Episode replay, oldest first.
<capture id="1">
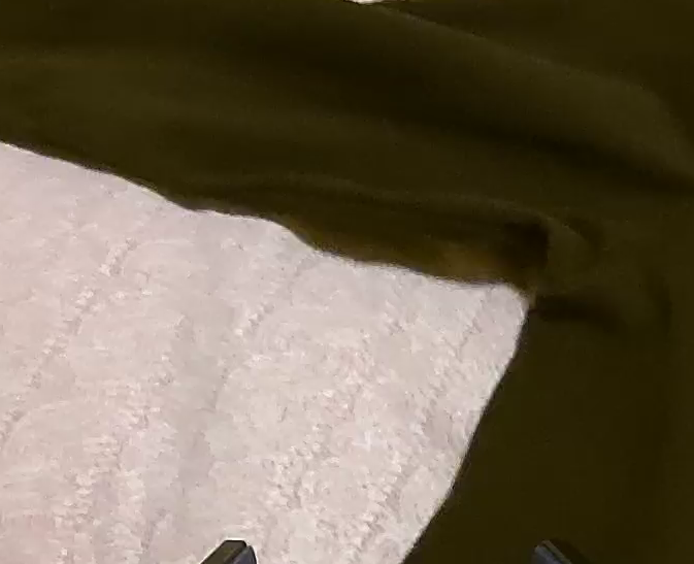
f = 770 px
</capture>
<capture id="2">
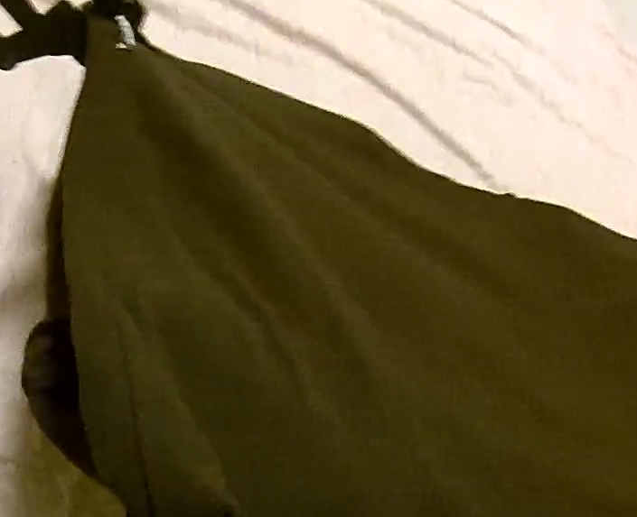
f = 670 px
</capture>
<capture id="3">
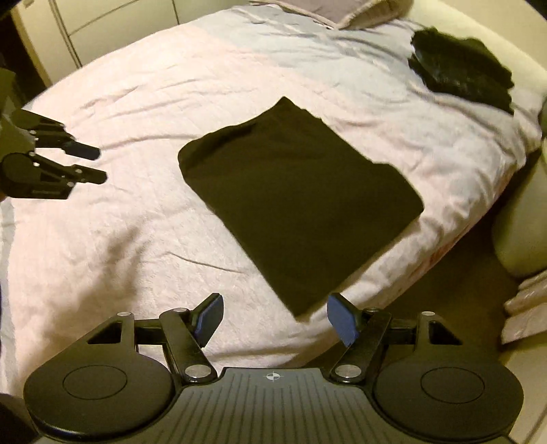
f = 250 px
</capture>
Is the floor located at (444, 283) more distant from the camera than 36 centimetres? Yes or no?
Yes.
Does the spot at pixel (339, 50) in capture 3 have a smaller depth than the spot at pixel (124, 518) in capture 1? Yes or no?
No.
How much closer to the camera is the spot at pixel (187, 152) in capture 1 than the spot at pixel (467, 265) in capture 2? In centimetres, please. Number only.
10.9
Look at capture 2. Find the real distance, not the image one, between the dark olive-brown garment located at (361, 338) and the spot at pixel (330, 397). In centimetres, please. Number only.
3.6
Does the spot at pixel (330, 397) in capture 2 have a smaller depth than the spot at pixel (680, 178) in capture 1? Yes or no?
No.
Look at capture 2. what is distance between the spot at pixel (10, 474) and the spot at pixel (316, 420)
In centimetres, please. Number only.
14.3
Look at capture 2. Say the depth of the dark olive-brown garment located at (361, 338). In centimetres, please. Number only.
34.0
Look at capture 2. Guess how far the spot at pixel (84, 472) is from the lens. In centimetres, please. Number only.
27.1
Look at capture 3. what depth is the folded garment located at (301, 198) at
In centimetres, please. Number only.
37.2
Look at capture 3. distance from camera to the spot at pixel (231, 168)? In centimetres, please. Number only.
39.9
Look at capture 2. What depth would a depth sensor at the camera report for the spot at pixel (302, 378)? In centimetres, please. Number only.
31.8
